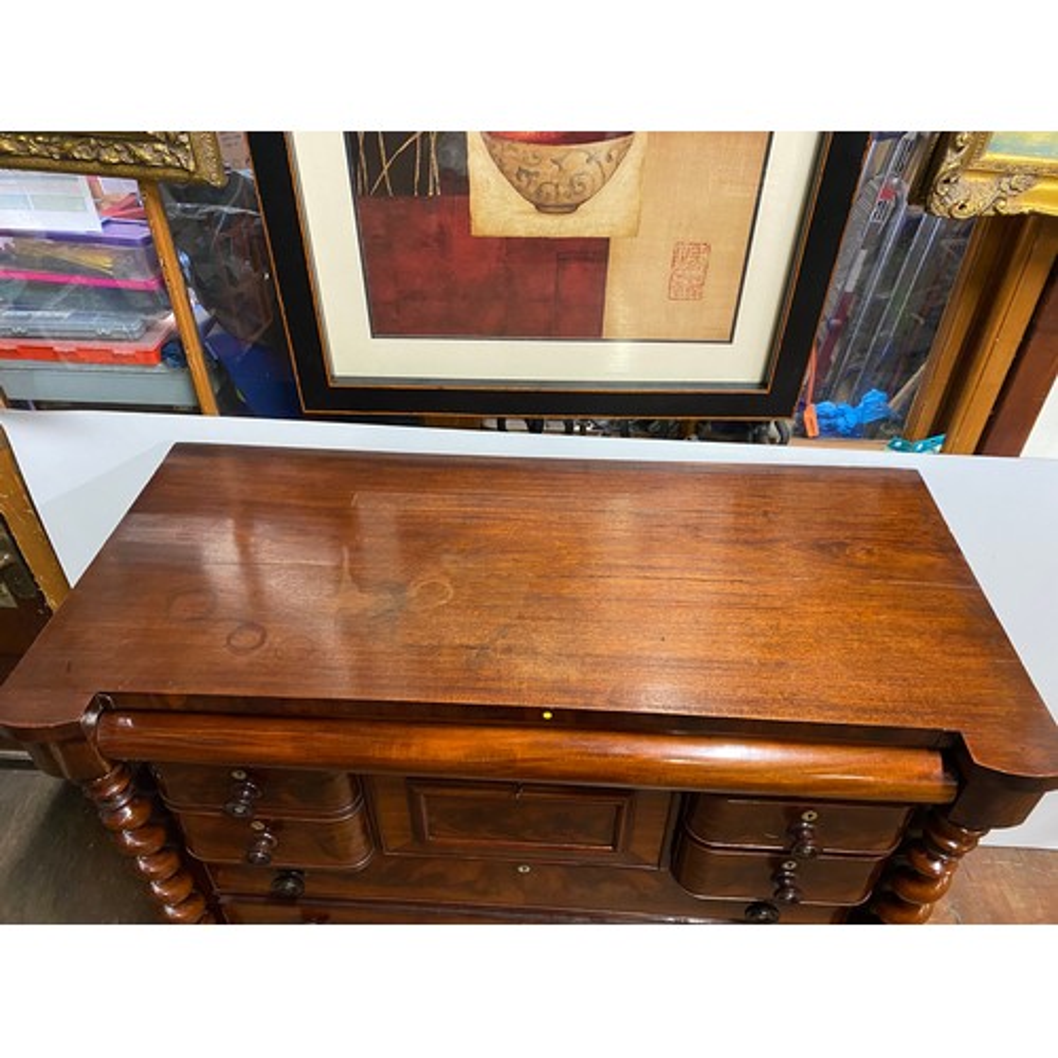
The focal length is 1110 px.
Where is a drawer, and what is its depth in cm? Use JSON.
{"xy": [489, 891], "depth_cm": 164.8}
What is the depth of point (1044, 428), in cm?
169.4
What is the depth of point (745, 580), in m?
1.513
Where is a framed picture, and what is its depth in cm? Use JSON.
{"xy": [555, 267], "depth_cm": 159.9}
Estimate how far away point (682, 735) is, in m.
1.362
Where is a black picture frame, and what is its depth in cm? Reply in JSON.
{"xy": [557, 394], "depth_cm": 170.4}
